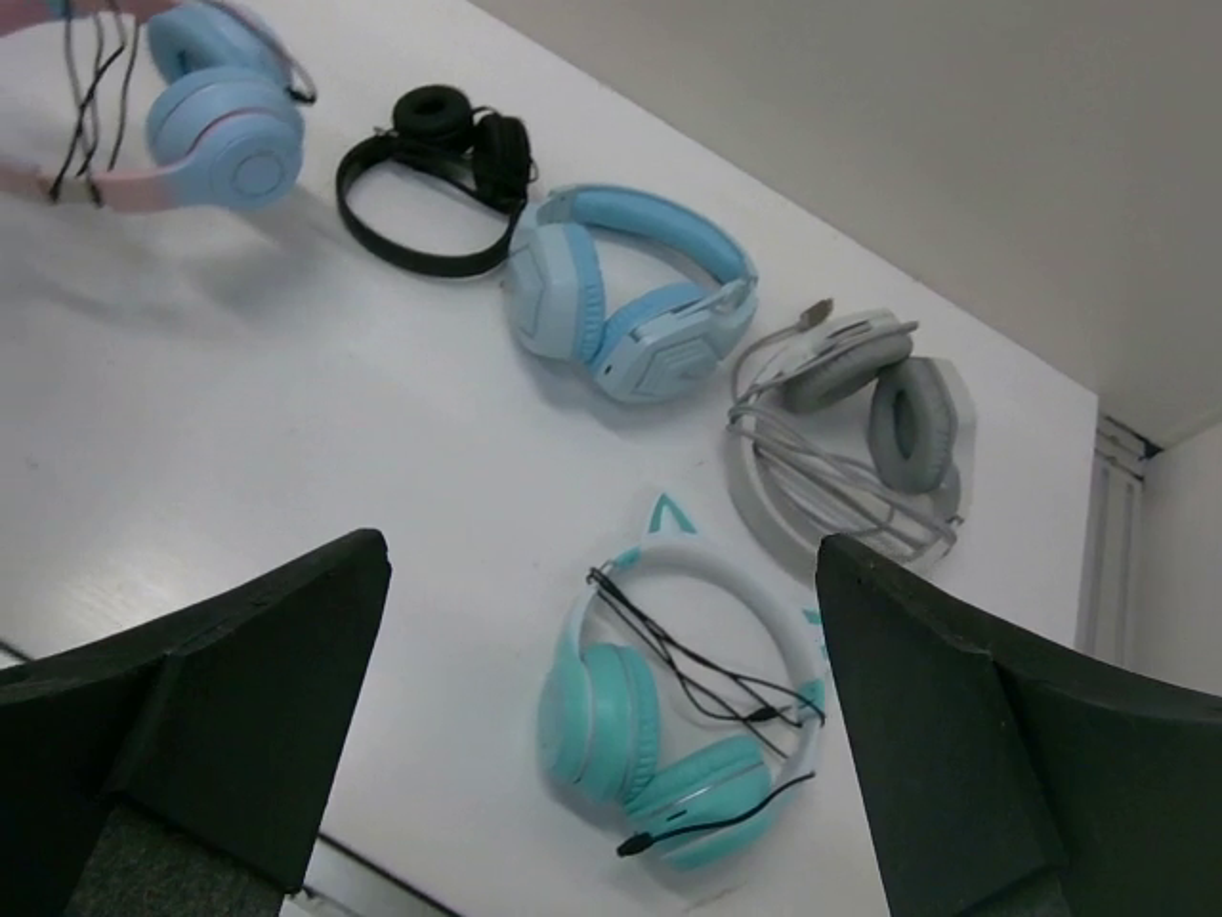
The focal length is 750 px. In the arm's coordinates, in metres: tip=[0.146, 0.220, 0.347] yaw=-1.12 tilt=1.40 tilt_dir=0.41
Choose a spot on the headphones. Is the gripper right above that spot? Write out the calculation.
Headphones: pixel (669, 339)
Spot straight below the gripper: (463, 764)
Error right in the image: about 0.103 m
Error up in the image: about 0.271 m
Image right, in the arm's axes = (cos(yaw), sin(yaw)) = (cos(-1.12), sin(-1.12)) = (0.436, -0.900)
Image up, in the arm's axes = (-sin(yaw), cos(yaw)) = (0.900, 0.436)
Move = error right * image right + error up * image up = 0.103 * (0.436, -0.900) + 0.271 * (0.900, 0.436) = (0.289, 0.025) m
Target = tip + move = (0.146, 0.220) + (0.289, 0.025) = (0.435, 0.245) m
Distance to move = sqrt(0.289^2 + 0.025^2) = 0.290 m
Lined up (within 0.02 m)? 0.290 >= 0.02, so no
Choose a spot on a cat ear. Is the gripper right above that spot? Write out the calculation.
Cat ear: pixel (669, 520)
Spot straight below the gripper: (463, 764)
Error right in the image: about 0.122 m
Error up in the image: about 0.163 m
Image right, in the arm's axes = (cos(yaw), sin(yaw)) = (cos(-1.12), sin(-1.12)) = (0.436, -0.900)
Image up, in the arm's axes = (-sin(yaw), cos(yaw)) = (0.900, 0.436)
Move = error right * image right + error up * image up = 0.122 * (0.436, -0.900) + 0.163 * (0.900, 0.436) = (0.200, -0.039) m
Target = tip + move = (0.146, 0.220) + (0.200, -0.039) = (0.346, 0.181) m
Distance to move = sqrt(0.200^2 + (-0.039)^2) = 0.204 m
Lined up (within 0.02 m)? 0.204 >= 0.02, so no
